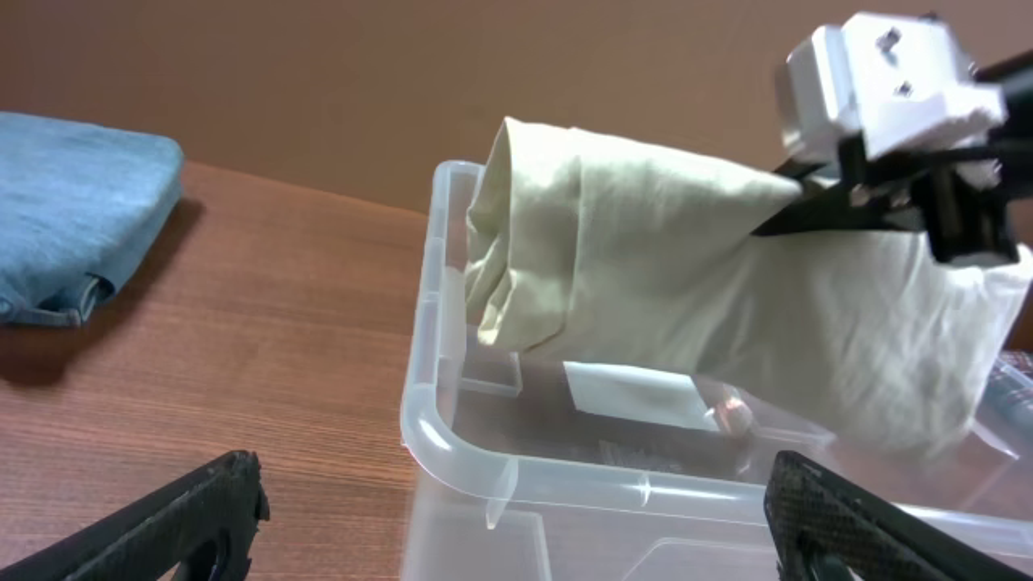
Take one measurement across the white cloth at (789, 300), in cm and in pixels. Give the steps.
Physical span ≈ 30.1 cm
Opposite edges: (469, 215), (994, 356)
Span in the image = √((994 - 469)² + (356 - 215)²) = 544 px
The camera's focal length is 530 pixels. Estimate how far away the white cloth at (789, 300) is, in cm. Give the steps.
Distance = focal length · physical span / span in the image = 530 · 30.1 / 544 = 29.3 cm
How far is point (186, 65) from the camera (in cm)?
49.9
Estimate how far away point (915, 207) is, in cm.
21.5
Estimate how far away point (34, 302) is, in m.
0.300
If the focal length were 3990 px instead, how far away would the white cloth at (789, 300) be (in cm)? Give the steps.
Distance = focal length · physical span / span in the image = 3990 · 30.1 / 544 = 220.8 cm
